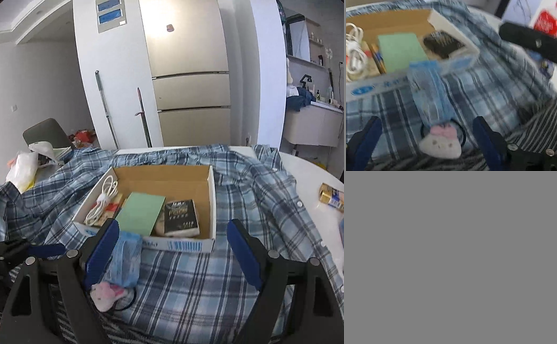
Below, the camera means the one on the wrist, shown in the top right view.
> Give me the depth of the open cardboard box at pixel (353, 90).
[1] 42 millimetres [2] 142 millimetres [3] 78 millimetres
2
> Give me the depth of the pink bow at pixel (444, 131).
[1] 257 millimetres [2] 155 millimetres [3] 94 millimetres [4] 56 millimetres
2
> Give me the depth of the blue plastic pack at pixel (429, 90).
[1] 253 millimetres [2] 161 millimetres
2
